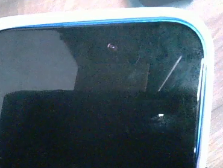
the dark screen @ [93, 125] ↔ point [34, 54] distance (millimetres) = 28
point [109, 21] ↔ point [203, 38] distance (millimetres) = 28
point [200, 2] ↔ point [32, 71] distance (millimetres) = 221
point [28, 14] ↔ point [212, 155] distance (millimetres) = 205
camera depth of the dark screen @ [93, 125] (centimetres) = 7.5
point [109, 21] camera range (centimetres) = 6.9
